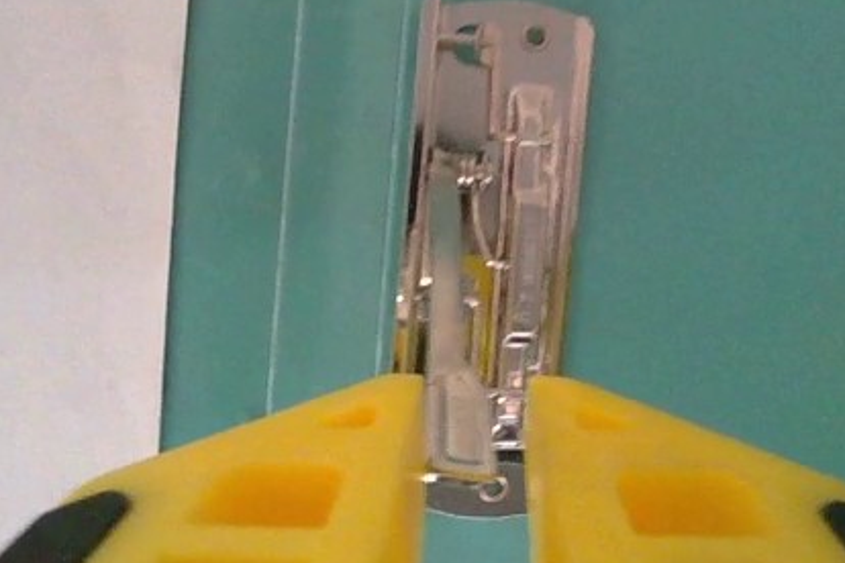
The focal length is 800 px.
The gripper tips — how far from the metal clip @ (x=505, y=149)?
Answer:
2.6 inches
